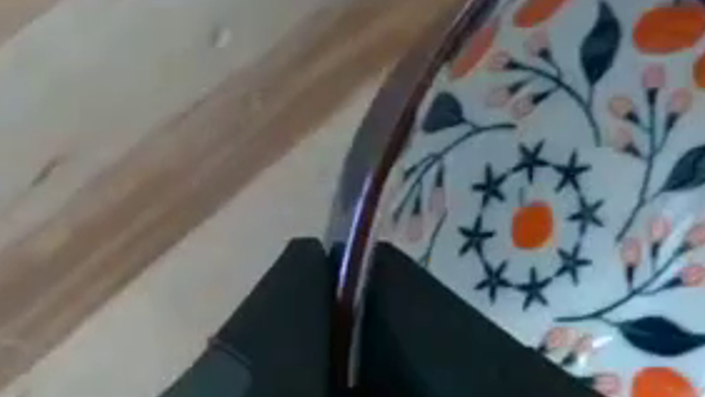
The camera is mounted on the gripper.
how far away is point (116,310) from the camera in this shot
~139 mm

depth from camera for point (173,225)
~141 mm

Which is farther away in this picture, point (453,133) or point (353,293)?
Point (453,133)

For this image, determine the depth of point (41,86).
~126 mm

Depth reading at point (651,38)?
~143 mm

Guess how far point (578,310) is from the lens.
~151 mm

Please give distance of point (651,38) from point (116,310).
~104 mm

